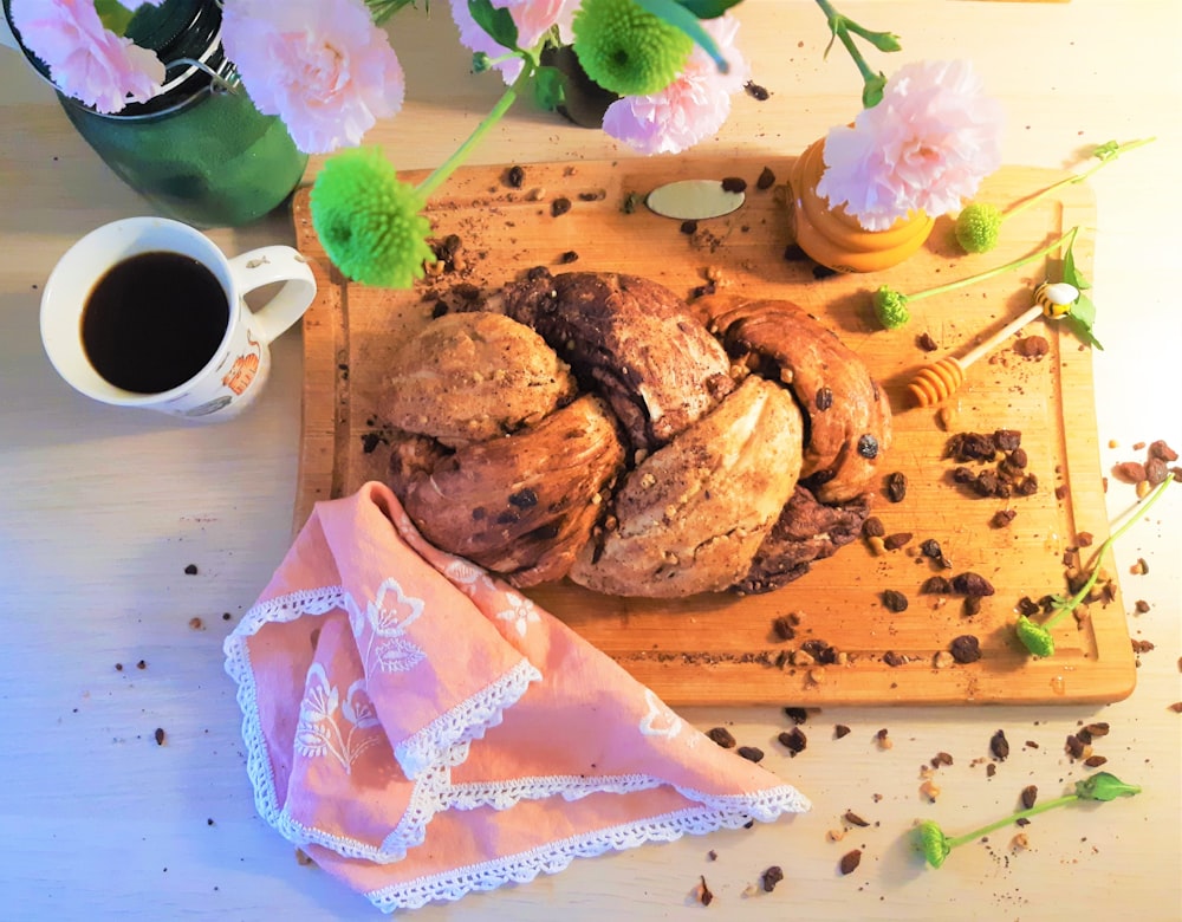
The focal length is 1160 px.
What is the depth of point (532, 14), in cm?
41.5
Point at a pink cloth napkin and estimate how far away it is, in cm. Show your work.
Location: (456, 720)
Edges: (234, 630), (801, 810)
Span in pixels = sqrt((801 - 234)^2 + (810 - 630)^2) = 595 px
Physical span: about 29.3 cm
Distance = focal length * physical span / span in pixels = 1160 * 29.3 / 595 = 57.1 cm
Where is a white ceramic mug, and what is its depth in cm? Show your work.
Location: (238, 336)
Edges: (41, 305), (294, 322)
Span in pixels = sqrt((294 - 41)^2 + (322 - 305)^2) = 254 px
Physical span: about 11.9 cm
Distance = focal length * physical span / span in pixels = 1160 * 11.9 / 254 = 54.3 cm
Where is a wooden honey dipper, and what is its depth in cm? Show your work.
Location: (956, 368)
Edges: (913, 397), (1073, 286)
Span in pixels = sqrt((1073 - 913)^2 + (397 - 286)^2) = 195 px
Physical span: about 10.2 cm
Distance = focal length * physical span / span in pixels = 1160 * 10.2 / 195 = 60.7 cm
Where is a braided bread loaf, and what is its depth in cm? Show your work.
Location: (634, 436)
Edges: (382, 411), (882, 450)
Span in pixels = sqrt((882 - 382)^2 + (450 - 411)^2) = 502 px
Physical span: about 23.7 cm
Distance = focal length * physical span / span in pixels = 1160 * 23.7 / 502 = 54.8 cm
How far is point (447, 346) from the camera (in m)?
0.55
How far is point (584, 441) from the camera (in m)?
0.53
